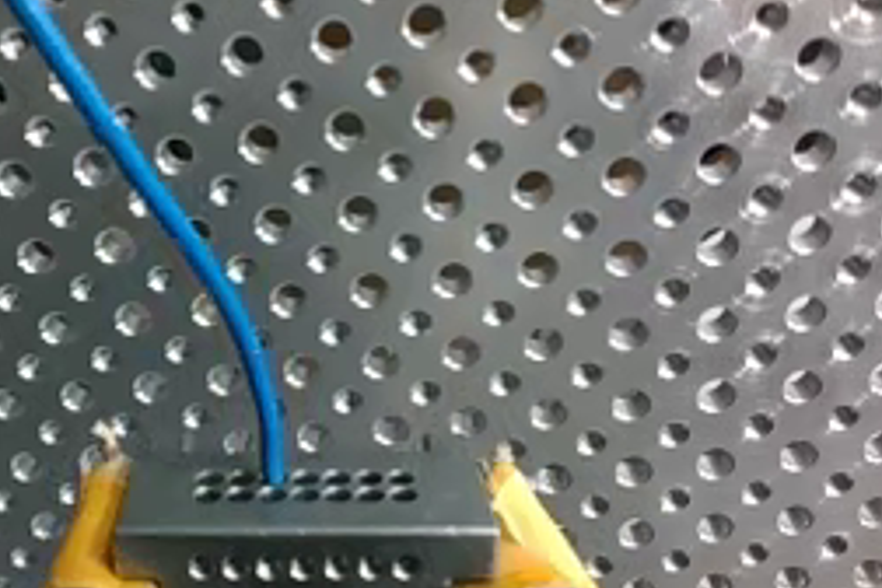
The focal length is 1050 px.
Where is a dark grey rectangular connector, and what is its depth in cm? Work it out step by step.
Pixel: (358, 540)
Endpoints: (117, 533), (495, 533)
Size in the image = 495 − 117 = 378 px
Physical size ≈ 4.3 cm
Distance = focal length × physical size ÷ size in the image = 1050 × 4.3 ÷ 378 = 11.9 cm
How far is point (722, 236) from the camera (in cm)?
25.2
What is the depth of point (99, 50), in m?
0.236
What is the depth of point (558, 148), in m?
0.237
